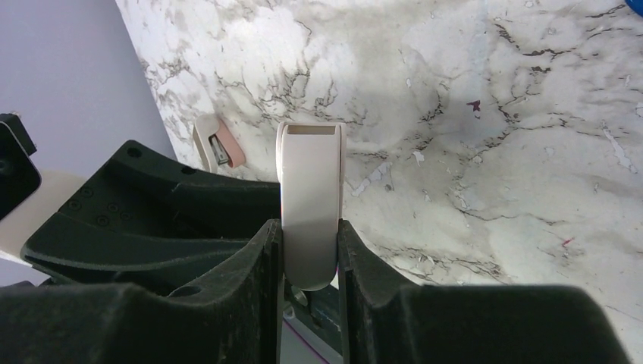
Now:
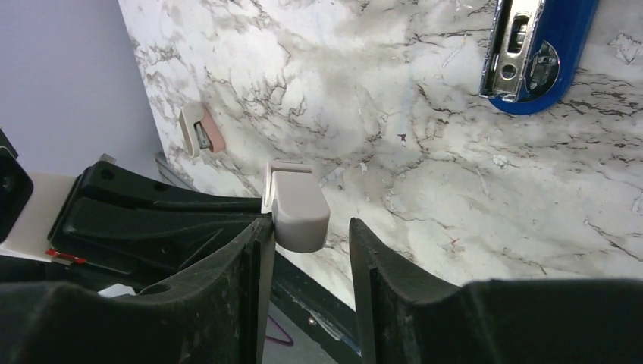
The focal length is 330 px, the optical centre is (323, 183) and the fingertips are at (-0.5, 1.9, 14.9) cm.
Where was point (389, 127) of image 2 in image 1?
[453, 96]
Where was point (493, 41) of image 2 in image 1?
out of view
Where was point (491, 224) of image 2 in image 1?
[635, 210]
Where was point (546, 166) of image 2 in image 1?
out of view
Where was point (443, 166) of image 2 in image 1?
[543, 136]
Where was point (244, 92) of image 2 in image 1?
[260, 92]
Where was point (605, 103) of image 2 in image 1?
out of view
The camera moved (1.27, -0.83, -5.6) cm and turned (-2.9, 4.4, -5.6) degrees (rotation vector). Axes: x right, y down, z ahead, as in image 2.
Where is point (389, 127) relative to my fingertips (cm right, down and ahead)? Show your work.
In image 1: (453, 96)
Lens distortion: small
With the camera's turn undone = (453, 96) rotated by (2.9, -4.4, 5.6) degrees = (435, 92)
Shift in x = 435 − 389 = 46 px
Pixels from centre = 435 − 323 = 112 px
Depth = (focal length × move right − pixels from centre × move ahead) / shift = (330 × 1.27 − 112 × (-5.6)) / 46 = (419.1 − (-627.2)) / 46 = 1046.3 / 46 = 22.7 cm
Right of the camera = (x − centre x) × depth / focal length = (389 − 323) × 22.7 / 330 = 4.5 cm
Down from the camera = (y − centre y) × depth / focal length = (127 − 183) × 22.7 / 330 = -3.9 cm
From the fingertips = (right, down, depth) − fingertips = (4.5, -3.9, 22.7) − (-0.5, 1.9, 14.9) = (5.0, -5.8, 7.8) cm
Would the fingertips close on that exact spot? no
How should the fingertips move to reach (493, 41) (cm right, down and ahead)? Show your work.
In image 1: out of view, so can't triangulate
Depth ≈ 13.0 cm
Right of the camera = (x − centre x) × depth / focal length = (493 − 323) × 13.0 / 330 = 6.7 cm
Down from the camera = (y − centre y) × depth / focal length = (41 − 183) × 13.0 / 330 = -5.6 cm
From the fingertips = (right, down, depth) − fingertips = (6.7, -5.6, 13.0) − (-0.5, 1.9, 14.9) = (7.2, -7.5, -1.9) cm
Would the fingertips close on that exact spot? no
